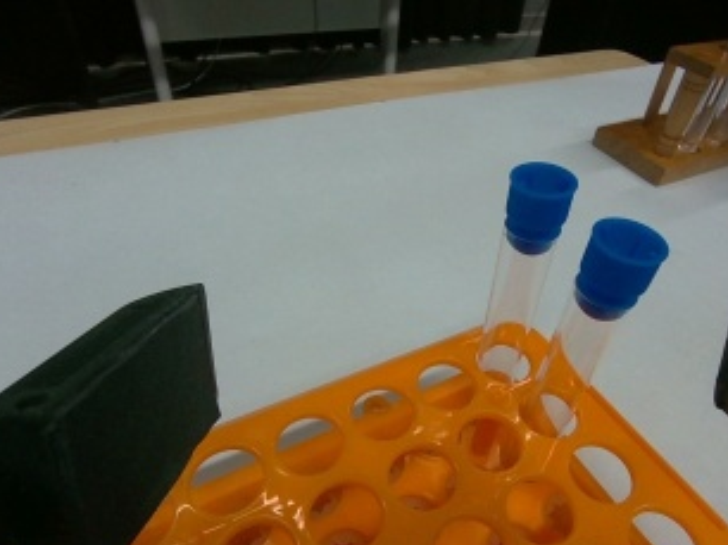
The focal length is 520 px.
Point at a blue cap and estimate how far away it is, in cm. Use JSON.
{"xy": [624, 255], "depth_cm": 10.8}
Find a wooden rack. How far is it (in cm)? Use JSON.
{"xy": [638, 141], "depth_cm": 38.7}
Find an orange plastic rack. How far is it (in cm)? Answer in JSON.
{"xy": [386, 474], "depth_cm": 13.6}
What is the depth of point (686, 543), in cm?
18.1
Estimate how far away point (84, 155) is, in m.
0.325
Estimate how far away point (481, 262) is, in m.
0.286
